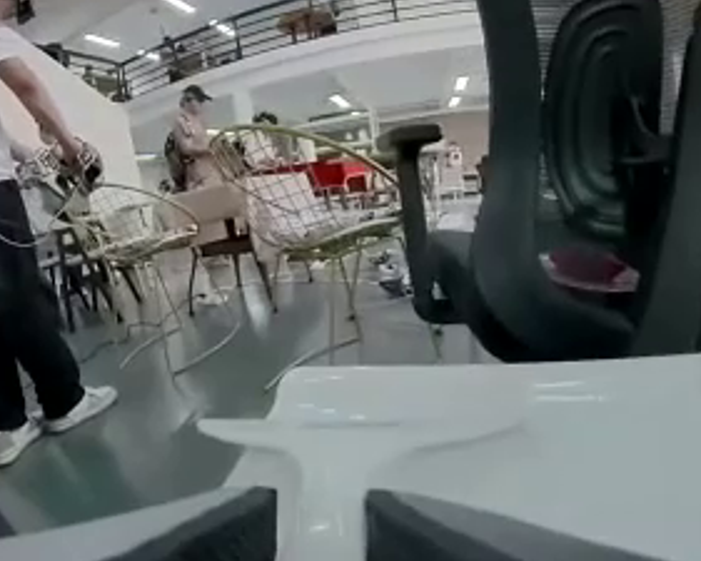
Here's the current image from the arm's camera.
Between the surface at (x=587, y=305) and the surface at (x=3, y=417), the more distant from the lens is the surface at (x=3, y=417).
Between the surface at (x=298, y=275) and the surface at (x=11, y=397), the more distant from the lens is the surface at (x=298, y=275).
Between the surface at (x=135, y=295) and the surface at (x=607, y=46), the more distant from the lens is the surface at (x=135, y=295).
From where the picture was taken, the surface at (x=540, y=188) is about thirty-five centimetres away.
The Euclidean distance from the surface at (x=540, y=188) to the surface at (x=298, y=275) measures two hundred twenty-one centimetres.
